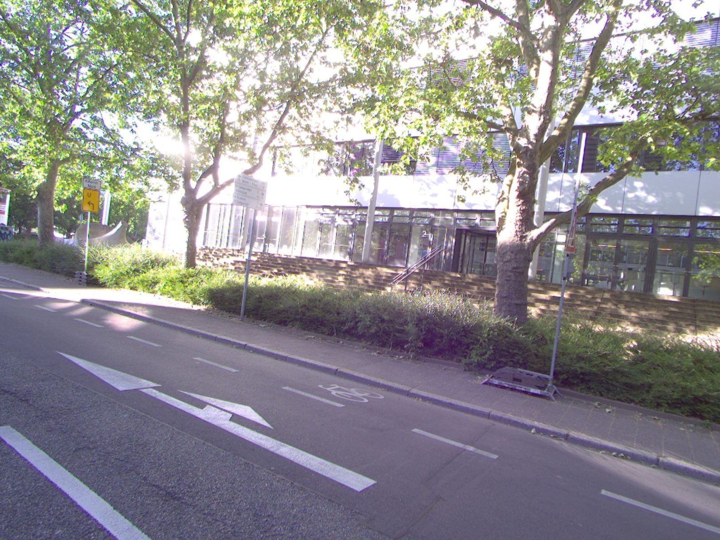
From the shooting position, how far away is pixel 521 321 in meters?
8.46

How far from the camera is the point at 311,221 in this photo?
93.5ft

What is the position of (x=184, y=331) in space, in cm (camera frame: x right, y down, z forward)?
(-380, 129, 973)

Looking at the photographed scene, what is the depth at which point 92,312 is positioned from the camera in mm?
10723

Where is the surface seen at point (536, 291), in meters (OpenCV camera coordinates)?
(6.20, 0.74, 15.34)

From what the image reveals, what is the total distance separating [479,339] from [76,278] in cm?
1557

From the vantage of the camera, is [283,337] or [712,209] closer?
[283,337]

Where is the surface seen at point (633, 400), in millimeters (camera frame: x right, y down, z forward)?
(4341, 2000, 6858)

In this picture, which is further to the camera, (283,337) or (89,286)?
(89,286)

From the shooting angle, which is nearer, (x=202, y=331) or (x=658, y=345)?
(x=658, y=345)

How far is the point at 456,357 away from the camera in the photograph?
332 inches

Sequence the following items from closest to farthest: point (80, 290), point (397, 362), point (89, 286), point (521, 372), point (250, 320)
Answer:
point (521, 372) < point (397, 362) < point (250, 320) < point (80, 290) < point (89, 286)

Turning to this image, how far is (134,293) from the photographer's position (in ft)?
47.1

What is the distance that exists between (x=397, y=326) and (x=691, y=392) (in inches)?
199

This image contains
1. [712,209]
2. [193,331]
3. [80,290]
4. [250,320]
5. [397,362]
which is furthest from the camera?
[712,209]

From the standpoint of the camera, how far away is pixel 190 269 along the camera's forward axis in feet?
46.2

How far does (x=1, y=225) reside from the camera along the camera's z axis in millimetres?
27491

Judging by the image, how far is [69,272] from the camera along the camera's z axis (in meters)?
17.0

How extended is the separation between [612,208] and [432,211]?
27.5 feet

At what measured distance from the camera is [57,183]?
22.8 metres

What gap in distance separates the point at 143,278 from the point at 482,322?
426 inches

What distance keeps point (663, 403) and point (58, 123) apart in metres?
20.1

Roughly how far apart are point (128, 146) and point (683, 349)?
23.3 meters
